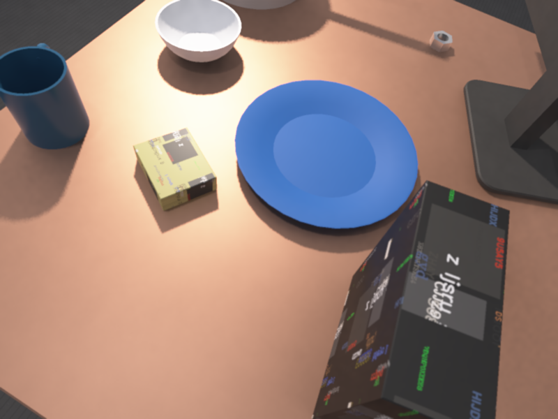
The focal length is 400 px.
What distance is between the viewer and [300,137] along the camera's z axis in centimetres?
56.1

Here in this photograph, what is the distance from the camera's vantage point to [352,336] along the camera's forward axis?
0.347m

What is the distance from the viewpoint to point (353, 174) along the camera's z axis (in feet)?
1.772

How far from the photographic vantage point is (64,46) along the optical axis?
162.7 cm

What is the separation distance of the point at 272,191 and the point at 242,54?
0.268 metres

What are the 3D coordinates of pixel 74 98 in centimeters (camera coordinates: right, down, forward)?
(-24.3, -13.1, 48.0)

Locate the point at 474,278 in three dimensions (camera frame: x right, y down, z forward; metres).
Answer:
(0.127, 0.045, 0.262)

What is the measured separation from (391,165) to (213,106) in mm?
262

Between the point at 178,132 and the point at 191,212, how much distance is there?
0.106 metres

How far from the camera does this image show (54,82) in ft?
1.674

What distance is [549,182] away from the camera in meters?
0.567

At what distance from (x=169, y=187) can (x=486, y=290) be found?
34.3cm

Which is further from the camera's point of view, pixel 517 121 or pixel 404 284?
pixel 517 121

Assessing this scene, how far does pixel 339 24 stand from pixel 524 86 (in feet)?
1.088

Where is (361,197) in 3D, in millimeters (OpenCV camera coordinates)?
(106, -16, 519)

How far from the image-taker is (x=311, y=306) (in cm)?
44.6

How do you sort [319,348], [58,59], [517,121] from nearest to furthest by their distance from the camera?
[319,348] < [58,59] < [517,121]

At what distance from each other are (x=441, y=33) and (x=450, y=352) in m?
0.632

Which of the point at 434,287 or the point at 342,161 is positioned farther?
the point at 342,161

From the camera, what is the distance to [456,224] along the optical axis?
0.925 feet

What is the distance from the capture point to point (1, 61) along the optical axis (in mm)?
455

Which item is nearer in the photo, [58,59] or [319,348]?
[319,348]

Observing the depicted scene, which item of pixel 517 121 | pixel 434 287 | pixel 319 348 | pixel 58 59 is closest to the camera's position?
pixel 434 287
